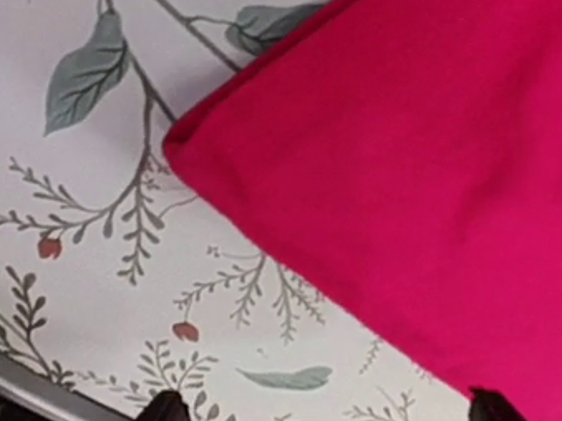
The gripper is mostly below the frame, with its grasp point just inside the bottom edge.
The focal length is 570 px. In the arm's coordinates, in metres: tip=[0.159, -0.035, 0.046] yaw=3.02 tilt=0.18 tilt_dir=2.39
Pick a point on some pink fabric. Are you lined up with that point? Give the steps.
Pink fabric: pixel (557, 150)
Going straight down, the gripper lands at: (302, 252)
Error right in the image ≈ 0.061 m
Error up in the image ≈ 0.023 m
Image right, in the arm's axes = (cos(yaw), sin(yaw)) = (cos(3.02), sin(3.02)) = (-0.993, 0.121)
Image up, in the arm's axes = (-sin(yaw), cos(yaw)) = (-0.121, -0.993)
Move = error right × image right + error up × image up = 0.061 × (-0.993, 0.121) + 0.023 × (-0.121, -0.993) = (-0.063, -0.015) m
New position = tip + move = (0.159, -0.035) + (-0.063, -0.015) = (0.096, -0.050) m
Length of the move = √((-0.063)² + (-0.015)²) = 0.065 m
Lined up (within 0.02 m)? 0.065 ≥ 0.02, so no
